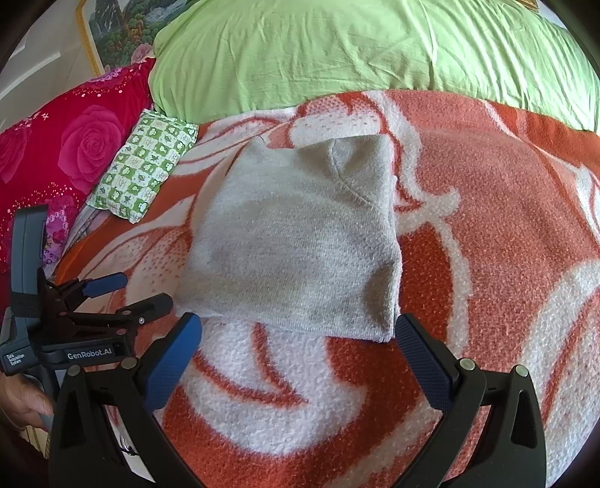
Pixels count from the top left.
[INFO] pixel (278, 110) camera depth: 478 millimetres
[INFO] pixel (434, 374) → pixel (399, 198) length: 262 millimetres
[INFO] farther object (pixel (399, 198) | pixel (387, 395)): pixel (399, 198)
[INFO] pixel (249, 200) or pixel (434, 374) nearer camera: pixel (434, 374)
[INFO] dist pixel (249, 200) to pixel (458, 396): 248 millimetres
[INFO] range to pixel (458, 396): 49 millimetres
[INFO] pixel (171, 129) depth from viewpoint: 533 millimetres
